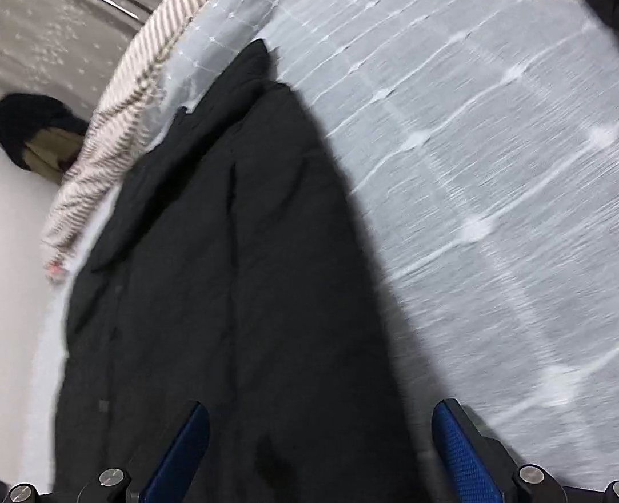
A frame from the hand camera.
Of the coverlet at x=549, y=196 and the striped blanket at x=138, y=82, which is a longer way from the camera? Tell me briefly.
Answer: That would be the striped blanket.
I want to know how far the point at x=496, y=228 is from the camera. Answer in m. Tell me briefly.
Answer: The depth is 0.129 m.
I want the one farther from the camera, the point at x=290, y=70 or the point at x=264, y=180. Tell me briefly.
Answer: The point at x=290, y=70 is more distant.
how much further back is the point at x=107, y=206 compared to the point at x=195, y=63
Answer in m. Tell me briefly.
Answer: Roughly 0.245 m farther from the camera.
